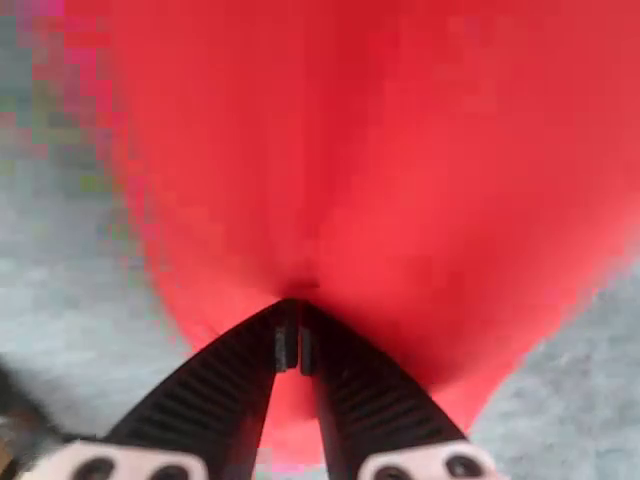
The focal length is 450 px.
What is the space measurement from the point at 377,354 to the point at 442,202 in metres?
0.04

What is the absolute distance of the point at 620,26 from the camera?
0.09 meters

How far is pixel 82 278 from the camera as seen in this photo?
0.14m

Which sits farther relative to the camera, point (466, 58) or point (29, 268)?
point (29, 268)

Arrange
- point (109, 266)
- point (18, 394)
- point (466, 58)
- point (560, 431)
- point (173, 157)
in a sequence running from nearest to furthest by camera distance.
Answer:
point (466, 58)
point (173, 157)
point (109, 266)
point (560, 431)
point (18, 394)

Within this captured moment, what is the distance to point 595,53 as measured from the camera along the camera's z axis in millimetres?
91

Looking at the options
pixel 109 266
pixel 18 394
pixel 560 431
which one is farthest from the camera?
pixel 18 394

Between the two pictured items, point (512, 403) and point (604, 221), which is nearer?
point (604, 221)

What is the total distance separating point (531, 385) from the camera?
14.8cm

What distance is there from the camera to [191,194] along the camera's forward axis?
116 mm

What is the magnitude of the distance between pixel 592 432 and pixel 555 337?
53mm

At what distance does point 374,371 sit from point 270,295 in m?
0.04

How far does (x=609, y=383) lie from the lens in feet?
0.47

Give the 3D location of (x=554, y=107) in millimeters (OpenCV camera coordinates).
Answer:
(47, -28, 95)

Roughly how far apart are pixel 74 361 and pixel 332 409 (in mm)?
122

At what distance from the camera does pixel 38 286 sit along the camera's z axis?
145 millimetres

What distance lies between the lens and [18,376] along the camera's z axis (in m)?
0.18

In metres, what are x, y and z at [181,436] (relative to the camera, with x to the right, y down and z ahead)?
(-0.026, 0.035, 0.080)

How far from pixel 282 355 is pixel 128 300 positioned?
0.06 metres

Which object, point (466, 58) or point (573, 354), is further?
point (573, 354)

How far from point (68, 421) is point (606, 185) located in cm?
21.6

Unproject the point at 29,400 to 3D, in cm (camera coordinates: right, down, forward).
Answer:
(-12.4, 6.6, 18.5)

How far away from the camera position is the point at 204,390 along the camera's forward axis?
0.09m
